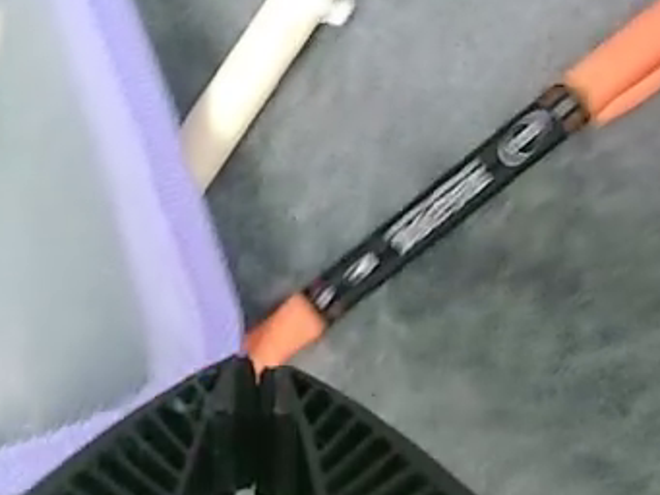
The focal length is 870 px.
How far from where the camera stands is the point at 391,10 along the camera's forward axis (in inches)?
8.05

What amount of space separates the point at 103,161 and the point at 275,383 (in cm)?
9.5

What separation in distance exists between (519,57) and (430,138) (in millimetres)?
29

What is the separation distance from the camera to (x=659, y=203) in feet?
0.66

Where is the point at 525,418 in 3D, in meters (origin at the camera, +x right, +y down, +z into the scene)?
(0.044, 0.038, 0.195)

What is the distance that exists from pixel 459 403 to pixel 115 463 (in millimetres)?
106

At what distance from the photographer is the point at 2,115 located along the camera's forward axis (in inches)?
7.86

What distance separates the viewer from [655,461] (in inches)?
7.66

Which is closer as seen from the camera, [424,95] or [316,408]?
[316,408]

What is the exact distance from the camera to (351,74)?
0.20 metres

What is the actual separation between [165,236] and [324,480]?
93 mm

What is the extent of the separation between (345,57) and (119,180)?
0.06 m

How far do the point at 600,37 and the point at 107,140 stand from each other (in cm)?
11.7

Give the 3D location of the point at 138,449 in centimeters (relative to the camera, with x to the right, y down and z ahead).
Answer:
(-2.4, 2.5, 10.9)

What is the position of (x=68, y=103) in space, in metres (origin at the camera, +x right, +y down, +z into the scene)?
(-0.060, -0.033, 0.200)

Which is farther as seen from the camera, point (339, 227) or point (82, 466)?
point (339, 227)

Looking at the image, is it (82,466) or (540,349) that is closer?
(82,466)

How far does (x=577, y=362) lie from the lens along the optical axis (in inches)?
7.73

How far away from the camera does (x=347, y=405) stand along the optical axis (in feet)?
0.39

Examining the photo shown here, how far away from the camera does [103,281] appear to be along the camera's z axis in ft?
0.64

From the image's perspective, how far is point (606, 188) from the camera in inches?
7.89
